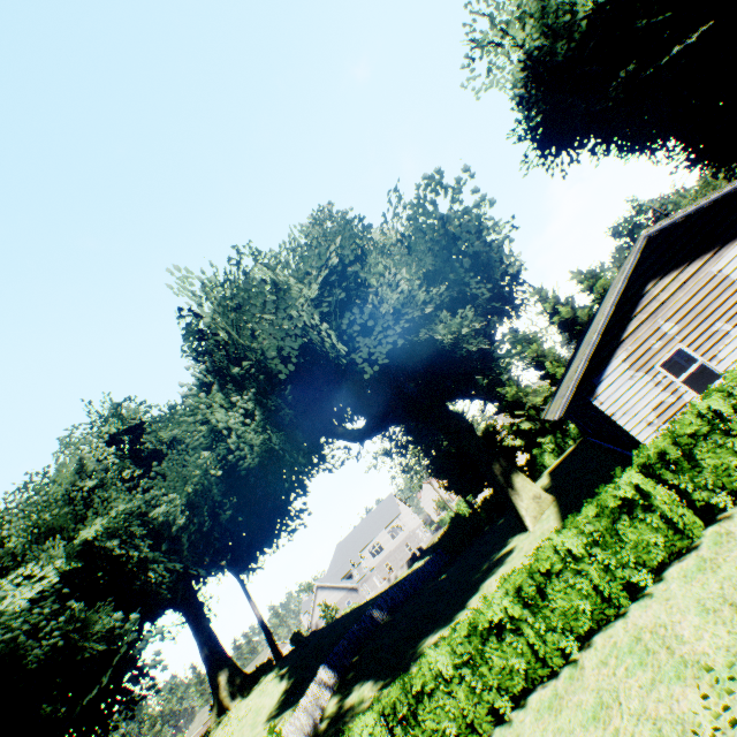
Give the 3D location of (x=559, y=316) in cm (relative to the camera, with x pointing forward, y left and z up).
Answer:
(3925, -2030, 558)

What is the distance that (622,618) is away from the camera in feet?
25.5

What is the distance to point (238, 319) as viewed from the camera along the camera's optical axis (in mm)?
13984

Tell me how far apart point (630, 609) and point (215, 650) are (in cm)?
3732

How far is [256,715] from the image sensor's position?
26.7m

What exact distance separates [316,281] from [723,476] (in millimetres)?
13749

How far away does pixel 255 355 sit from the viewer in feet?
48.7

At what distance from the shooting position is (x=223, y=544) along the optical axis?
34188 mm

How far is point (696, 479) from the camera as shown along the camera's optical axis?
26.7ft

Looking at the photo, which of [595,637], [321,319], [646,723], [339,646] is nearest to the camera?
[646,723]

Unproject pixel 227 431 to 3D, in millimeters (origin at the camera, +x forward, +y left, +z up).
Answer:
(18703, 7160, -3185)

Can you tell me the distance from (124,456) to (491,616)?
37167 mm

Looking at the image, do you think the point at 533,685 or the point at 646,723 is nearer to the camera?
the point at 646,723

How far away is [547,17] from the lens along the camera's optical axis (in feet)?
62.7

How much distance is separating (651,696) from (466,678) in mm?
3860

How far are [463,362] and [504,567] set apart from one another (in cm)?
1033

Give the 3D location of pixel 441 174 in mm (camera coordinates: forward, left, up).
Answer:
(19359, -3842, 10194)

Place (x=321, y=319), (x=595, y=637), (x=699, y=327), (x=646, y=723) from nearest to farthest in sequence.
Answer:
(x=646, y=723) → (x=595, y=637) → (x=699, y=327) → (x=321, y=319)

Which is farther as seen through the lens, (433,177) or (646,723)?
(433,177)

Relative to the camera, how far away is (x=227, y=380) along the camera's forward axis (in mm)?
21547

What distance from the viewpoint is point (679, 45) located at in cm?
1532

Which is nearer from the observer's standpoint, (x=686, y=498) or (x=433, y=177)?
(x=686, y=498)

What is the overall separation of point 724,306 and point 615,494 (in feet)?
25.6
